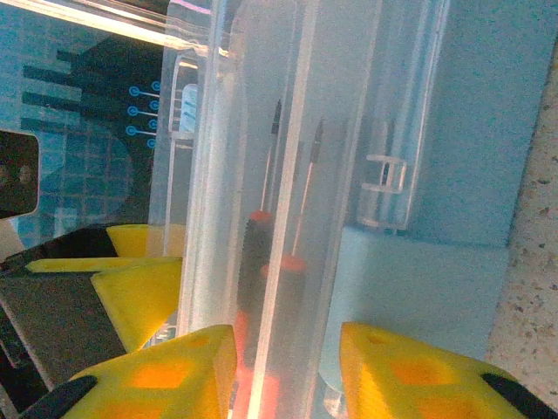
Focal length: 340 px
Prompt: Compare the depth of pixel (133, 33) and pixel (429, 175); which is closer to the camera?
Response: pixel (429, 175)

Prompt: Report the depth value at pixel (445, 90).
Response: 108 mm

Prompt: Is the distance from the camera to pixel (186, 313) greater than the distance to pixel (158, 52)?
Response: no

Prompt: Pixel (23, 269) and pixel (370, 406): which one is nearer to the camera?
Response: pixel (370, 406)

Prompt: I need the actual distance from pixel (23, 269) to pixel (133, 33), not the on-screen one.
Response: 616 mm

